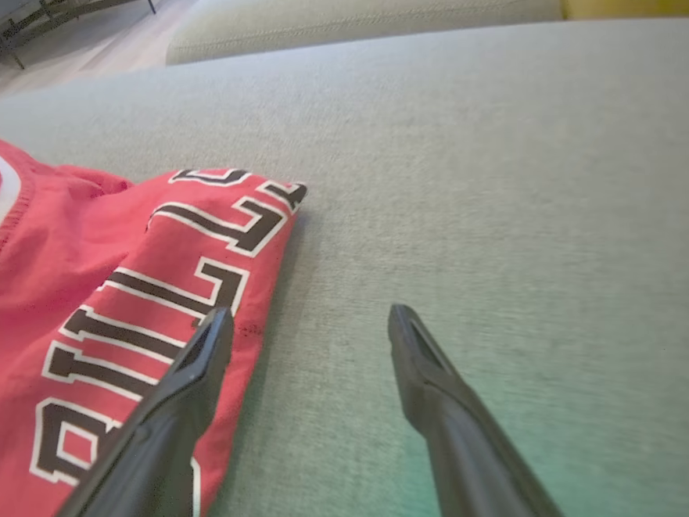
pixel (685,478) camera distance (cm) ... 11
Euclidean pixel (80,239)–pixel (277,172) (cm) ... 11
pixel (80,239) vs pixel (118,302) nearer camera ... pixel (118,302)
